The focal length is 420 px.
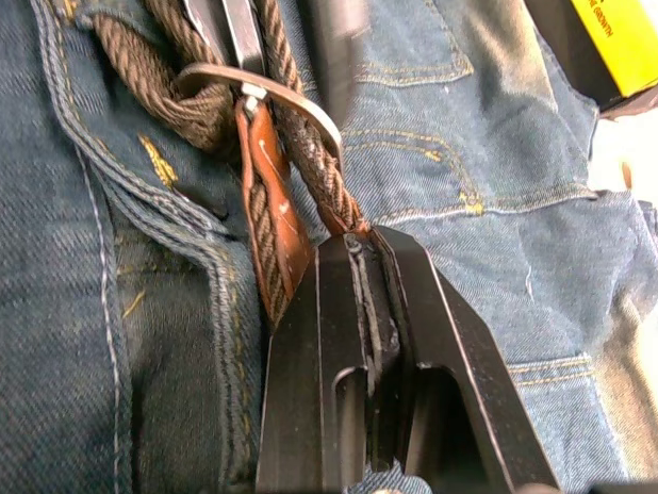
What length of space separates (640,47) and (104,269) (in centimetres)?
45.4

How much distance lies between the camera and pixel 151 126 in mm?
114

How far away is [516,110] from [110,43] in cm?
24.2

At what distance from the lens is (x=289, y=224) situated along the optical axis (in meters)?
0.095

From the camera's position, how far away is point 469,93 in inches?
10.52

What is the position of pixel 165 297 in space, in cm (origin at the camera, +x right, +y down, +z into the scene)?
(-3.9, 1.2, 10.2)

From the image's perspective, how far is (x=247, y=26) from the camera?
0.100 m

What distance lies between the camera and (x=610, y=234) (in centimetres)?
25.5

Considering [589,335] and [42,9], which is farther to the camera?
[589,335]

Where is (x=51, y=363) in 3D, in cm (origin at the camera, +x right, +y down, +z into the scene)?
(-5.7, 2.4, 8.8)

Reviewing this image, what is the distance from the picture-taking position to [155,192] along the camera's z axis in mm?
101

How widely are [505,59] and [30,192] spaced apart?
28.1cm

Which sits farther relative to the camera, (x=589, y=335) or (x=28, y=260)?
(x=589, y=335)

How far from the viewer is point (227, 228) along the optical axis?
0.105 m

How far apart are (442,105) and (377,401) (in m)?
0.212

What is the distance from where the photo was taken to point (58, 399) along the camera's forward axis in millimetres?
86

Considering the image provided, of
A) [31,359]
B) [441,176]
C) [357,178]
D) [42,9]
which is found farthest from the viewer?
[441,176]

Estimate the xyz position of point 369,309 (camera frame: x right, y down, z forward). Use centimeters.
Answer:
(0.7, 1.0, 6.8)

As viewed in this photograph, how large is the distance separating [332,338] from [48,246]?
0.240 ft

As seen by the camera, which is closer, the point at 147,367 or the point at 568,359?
the point at 147,367

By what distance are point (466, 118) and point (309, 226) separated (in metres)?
0.183

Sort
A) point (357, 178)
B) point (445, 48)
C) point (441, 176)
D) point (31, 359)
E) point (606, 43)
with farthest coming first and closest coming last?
point (606, 43) → point (445, 48) → point (441, 176) → point (357, 178) → point (31, 359)

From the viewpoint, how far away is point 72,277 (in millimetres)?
96
